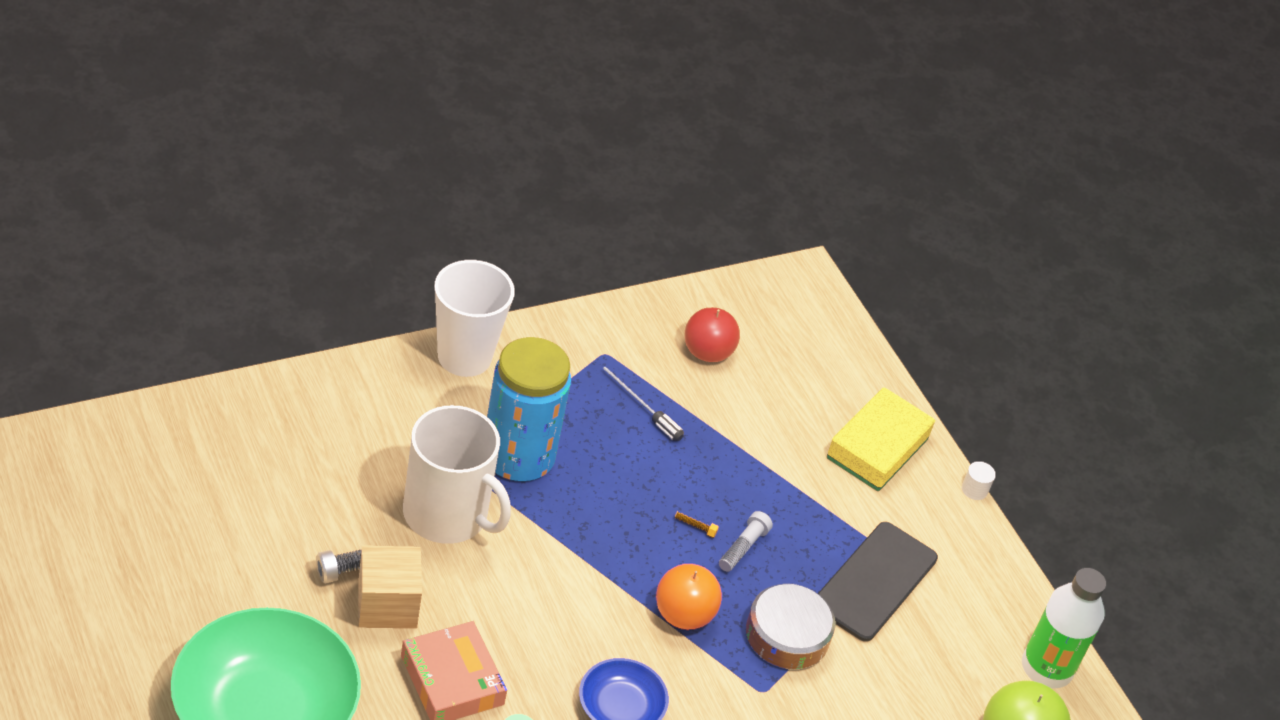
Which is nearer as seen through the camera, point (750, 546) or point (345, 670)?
point (345, 670)

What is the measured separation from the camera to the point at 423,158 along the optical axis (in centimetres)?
378.5

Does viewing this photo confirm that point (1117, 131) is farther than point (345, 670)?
Yes

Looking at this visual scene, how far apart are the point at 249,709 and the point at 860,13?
8.452 feet

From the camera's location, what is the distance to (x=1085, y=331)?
375.0 centimetres

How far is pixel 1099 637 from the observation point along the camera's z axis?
10.810 feet

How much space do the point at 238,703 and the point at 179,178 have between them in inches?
70.33

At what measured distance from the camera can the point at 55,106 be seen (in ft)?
12.235

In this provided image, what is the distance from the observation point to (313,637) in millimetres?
2066

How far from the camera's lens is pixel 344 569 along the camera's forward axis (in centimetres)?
213.9

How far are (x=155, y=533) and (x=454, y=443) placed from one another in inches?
12.07

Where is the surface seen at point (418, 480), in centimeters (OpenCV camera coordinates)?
(-21.7, 11.8, 215.0)

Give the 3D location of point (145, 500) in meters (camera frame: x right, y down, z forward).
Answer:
(-0.490, 0.139, 2.177)

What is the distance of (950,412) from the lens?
356.8cm

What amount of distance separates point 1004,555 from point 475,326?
0.604 m

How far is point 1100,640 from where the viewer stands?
3.291 metres

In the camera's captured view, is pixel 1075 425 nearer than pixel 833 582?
No
